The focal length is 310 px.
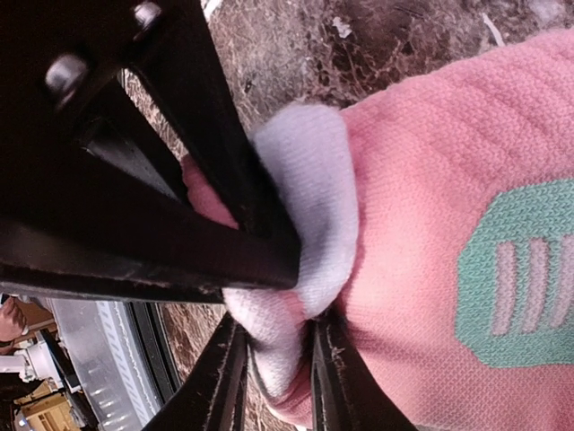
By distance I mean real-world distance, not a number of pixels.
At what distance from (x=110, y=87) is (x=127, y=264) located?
54mm

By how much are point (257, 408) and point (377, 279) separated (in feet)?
0.348

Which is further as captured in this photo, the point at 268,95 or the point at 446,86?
the point at 268,95

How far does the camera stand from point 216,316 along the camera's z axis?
0.136m

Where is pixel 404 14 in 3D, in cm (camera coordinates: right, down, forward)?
(3.4, -5.5, 6.7)

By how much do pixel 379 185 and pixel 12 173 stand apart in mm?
67

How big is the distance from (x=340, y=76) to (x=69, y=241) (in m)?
0.081

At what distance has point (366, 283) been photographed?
71mm

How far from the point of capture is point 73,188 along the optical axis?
0.028m

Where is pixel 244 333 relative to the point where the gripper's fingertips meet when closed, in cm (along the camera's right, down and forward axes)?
(-0.9, -0.1, -0.9)

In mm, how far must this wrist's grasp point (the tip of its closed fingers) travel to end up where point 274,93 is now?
72

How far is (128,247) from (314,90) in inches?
2.92

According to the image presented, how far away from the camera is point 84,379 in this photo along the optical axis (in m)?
0.436

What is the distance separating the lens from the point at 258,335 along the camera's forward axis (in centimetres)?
6.8

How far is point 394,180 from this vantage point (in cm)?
6.6

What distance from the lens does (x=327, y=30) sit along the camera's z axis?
3.20 inches

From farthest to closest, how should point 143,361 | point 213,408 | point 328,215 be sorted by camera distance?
point 143,361 → point 328,215 → point 213,408

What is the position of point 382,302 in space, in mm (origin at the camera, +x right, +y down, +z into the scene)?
(25, 21, 69)

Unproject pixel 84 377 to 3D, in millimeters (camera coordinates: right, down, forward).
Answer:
(-349, 291, 427)

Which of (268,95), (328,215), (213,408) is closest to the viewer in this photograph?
(213,408)

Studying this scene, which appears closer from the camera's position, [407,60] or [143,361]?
[407,60]

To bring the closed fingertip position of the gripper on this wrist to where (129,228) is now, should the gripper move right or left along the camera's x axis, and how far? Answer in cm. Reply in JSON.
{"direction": "left", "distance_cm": 1.9}

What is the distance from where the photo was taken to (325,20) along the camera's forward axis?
0.265 ft

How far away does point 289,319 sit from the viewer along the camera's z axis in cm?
6.9

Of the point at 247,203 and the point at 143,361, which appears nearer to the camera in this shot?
the point at 247,203

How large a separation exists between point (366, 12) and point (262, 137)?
5.0 cm

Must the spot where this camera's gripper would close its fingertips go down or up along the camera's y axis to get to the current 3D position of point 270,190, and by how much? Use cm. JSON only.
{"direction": "up", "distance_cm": 3.6}
